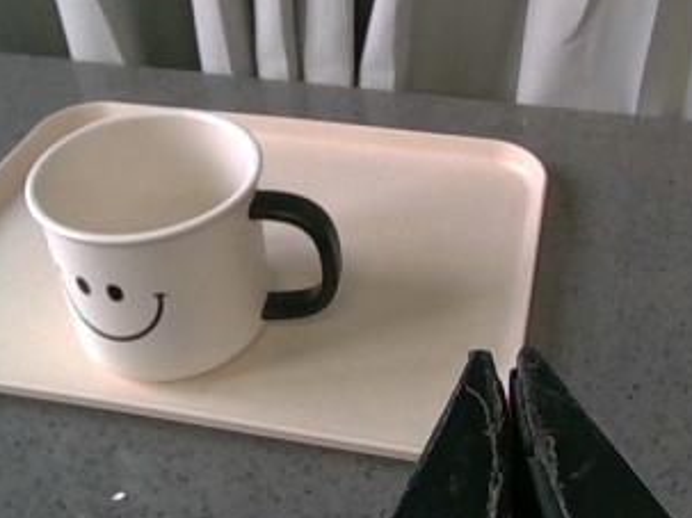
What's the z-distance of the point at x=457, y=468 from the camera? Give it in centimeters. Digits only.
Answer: 7.9
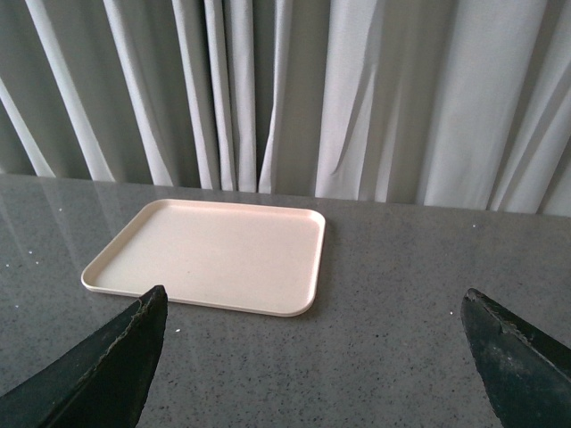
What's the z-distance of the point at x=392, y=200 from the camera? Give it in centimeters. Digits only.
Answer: 63.0
